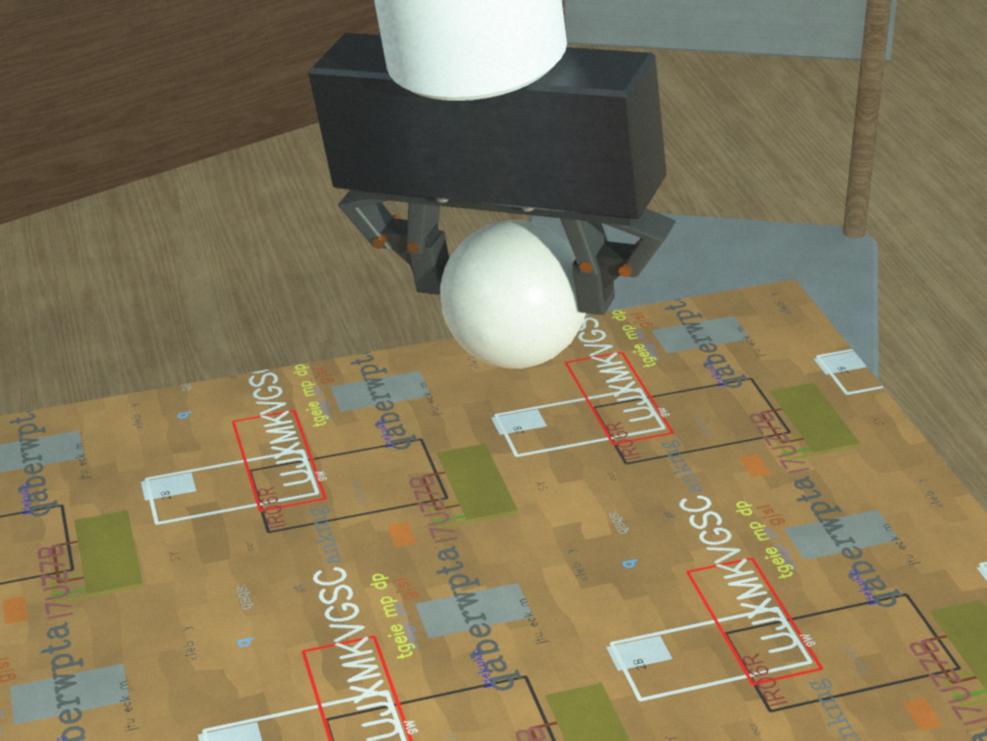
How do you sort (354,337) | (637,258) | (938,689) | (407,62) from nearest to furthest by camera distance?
(407,62) < (637,258) < (938,689) < (354,337)

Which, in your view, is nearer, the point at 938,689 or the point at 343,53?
the point at 343,53

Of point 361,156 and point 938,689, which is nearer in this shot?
point 361,156

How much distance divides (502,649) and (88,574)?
0.249 metres

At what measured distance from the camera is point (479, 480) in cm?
115.6

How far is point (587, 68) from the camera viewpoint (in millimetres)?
645

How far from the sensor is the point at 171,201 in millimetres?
3387

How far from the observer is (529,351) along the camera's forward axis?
70.3 cm

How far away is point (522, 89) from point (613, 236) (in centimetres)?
171.6

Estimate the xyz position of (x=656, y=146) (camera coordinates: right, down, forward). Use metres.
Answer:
(0.058, -0.079, 0.663)

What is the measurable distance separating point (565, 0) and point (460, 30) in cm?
165.5

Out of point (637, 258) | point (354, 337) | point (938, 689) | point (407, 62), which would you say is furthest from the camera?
point (354, 337)

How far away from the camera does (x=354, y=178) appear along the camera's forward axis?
69.6cm

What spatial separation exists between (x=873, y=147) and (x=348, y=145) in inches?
66.06

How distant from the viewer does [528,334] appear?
69.7cm

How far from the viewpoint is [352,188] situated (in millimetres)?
699

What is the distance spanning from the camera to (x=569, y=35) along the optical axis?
2.265 metres

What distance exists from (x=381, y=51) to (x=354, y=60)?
11 mm

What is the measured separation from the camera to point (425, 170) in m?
0.681

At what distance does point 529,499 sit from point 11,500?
0.316 m

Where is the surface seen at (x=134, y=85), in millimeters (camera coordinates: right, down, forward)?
(-641, -508, 3356)

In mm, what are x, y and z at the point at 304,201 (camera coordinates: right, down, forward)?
(-340, -304, 3380)

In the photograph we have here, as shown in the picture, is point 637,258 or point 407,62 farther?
point 637,258
